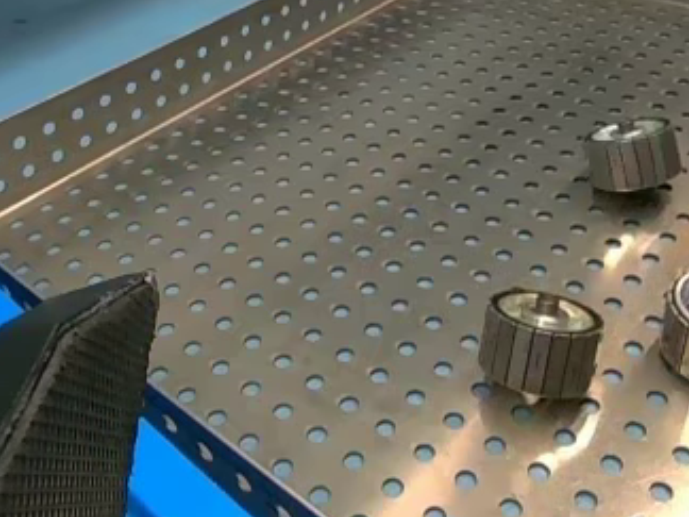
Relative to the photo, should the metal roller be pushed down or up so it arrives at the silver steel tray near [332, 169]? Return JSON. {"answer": "up"}
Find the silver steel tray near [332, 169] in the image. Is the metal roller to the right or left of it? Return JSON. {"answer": "right"}
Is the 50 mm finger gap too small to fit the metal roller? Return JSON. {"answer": false}
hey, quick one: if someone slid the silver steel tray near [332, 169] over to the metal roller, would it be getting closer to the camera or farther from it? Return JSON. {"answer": "closer"}
